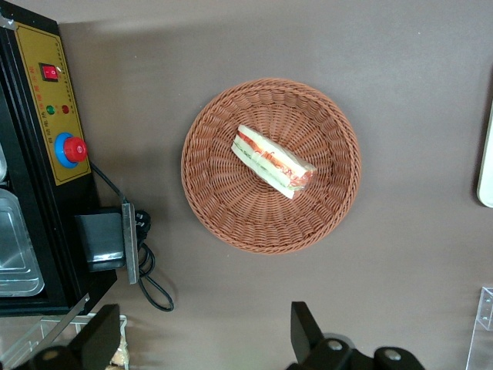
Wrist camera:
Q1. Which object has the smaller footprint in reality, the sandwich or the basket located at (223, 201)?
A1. the sandwich

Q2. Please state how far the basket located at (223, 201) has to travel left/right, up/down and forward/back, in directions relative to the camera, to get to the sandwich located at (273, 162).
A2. right 83 mm, up 62 mm, back 117 mm

